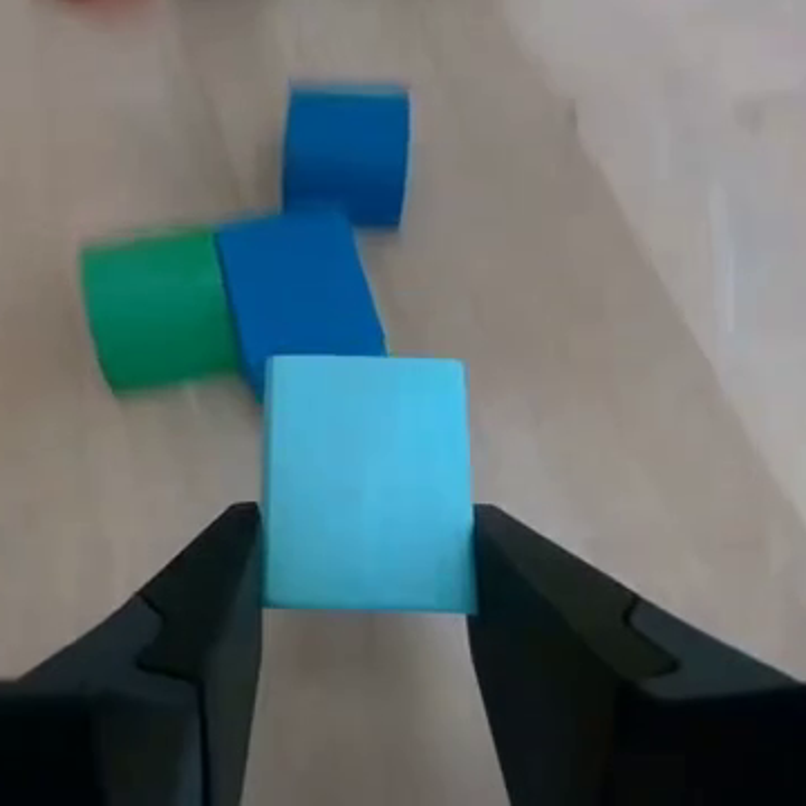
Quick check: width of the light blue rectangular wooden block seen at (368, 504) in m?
0.03 m.

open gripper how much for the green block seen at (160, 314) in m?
0.03 m.

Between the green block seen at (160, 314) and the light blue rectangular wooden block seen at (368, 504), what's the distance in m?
0.08 m.

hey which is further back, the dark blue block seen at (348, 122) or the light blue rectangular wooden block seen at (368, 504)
The dark blue block.

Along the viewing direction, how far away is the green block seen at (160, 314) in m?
0.15 m.

